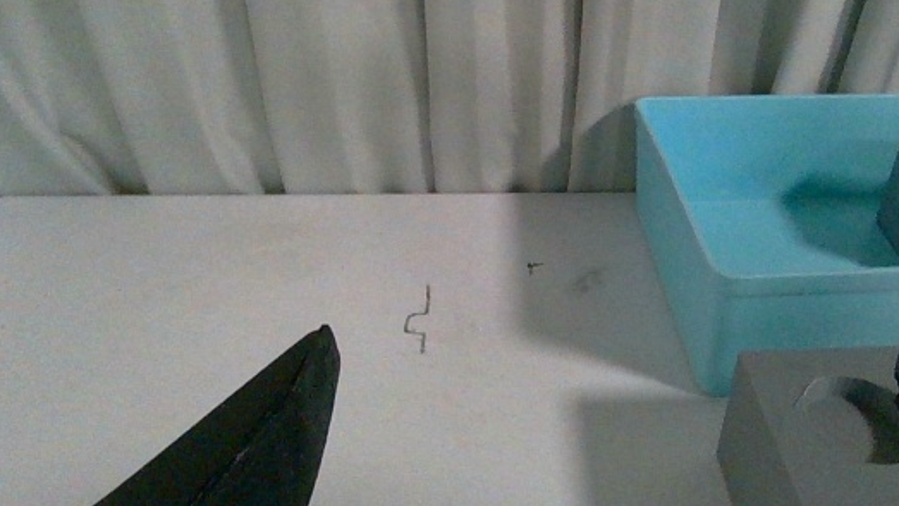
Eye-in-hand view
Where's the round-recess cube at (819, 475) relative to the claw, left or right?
It's right for the round-recess cube at (819, 475).
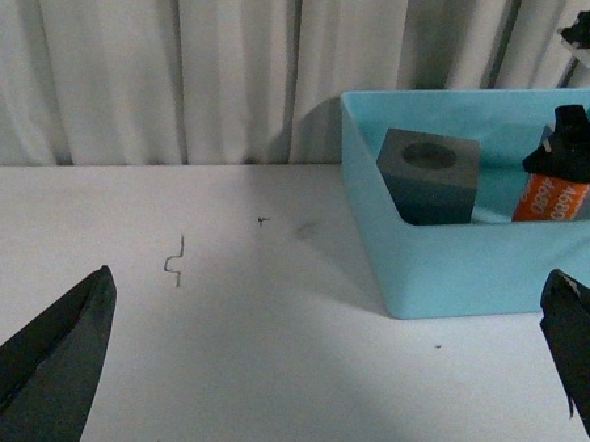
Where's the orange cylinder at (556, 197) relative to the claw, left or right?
It's right for the orange cylinder at (556, 197).
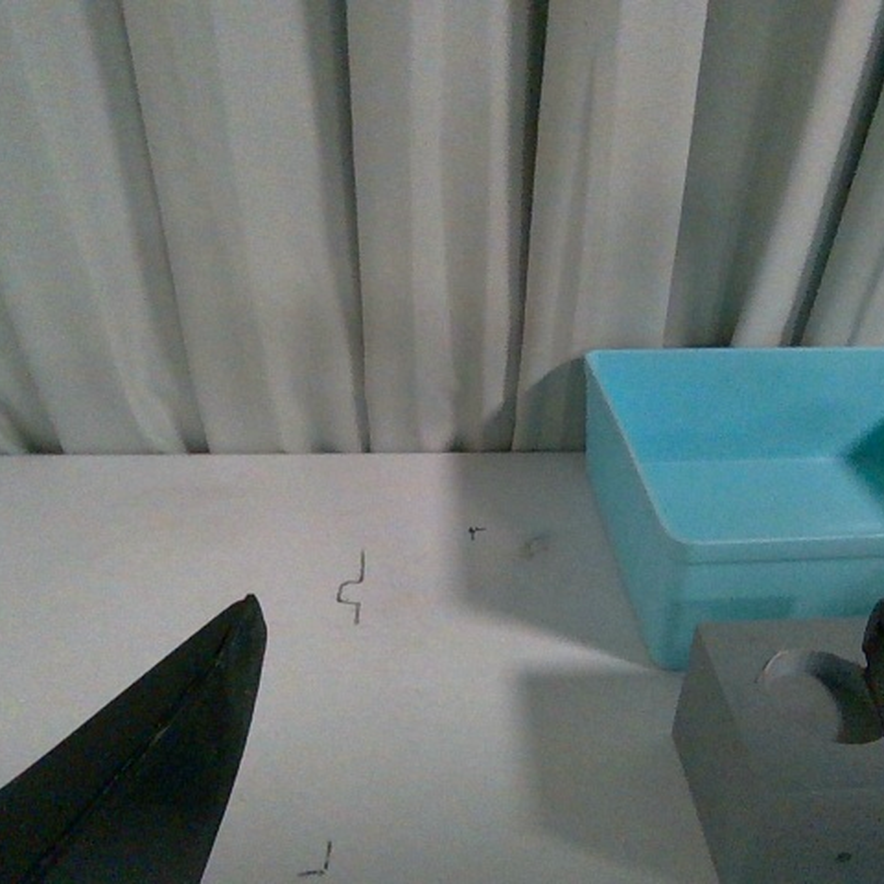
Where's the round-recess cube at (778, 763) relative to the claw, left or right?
It's right for the round-recess cube at (778, 763).
